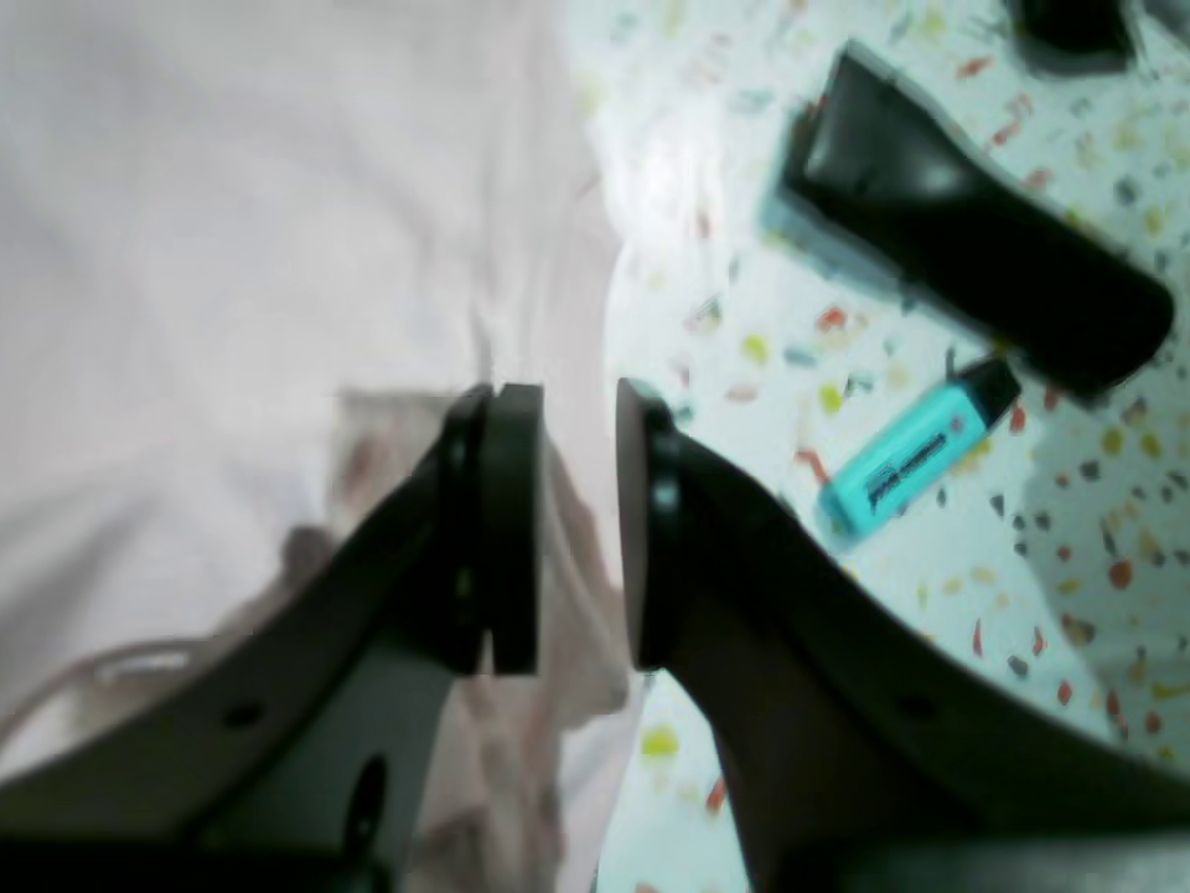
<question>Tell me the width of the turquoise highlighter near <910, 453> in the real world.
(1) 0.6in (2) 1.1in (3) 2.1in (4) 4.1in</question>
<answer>(2)</answer>
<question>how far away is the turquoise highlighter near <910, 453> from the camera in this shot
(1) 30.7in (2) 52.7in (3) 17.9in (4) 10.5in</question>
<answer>(4)</answer>
